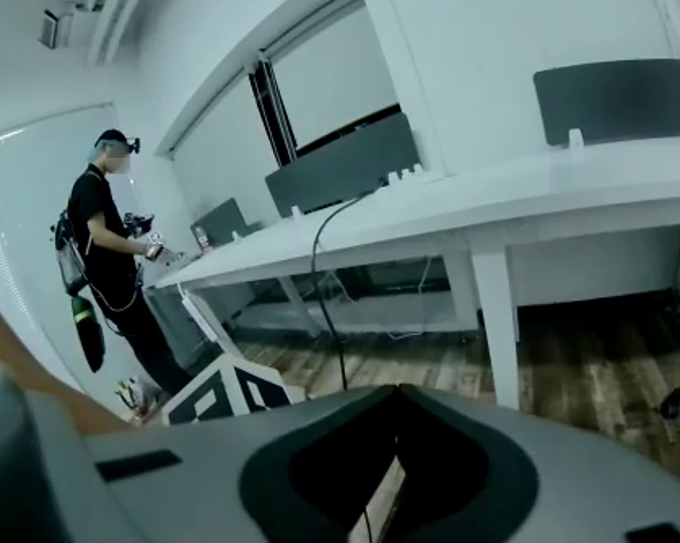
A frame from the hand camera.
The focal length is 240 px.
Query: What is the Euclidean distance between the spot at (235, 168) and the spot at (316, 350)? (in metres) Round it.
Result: 1.3 m
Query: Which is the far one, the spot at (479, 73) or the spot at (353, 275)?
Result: the spot at (353, 275)
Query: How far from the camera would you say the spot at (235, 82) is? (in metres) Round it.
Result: 1.3 m
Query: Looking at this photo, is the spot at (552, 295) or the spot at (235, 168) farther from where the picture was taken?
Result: the spot at (235, 168)
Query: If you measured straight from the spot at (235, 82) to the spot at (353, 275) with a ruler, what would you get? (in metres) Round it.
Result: 1.5 m
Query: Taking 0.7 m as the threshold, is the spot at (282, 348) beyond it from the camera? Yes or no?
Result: yes
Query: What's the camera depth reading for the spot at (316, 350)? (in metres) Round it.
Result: 1.5 m
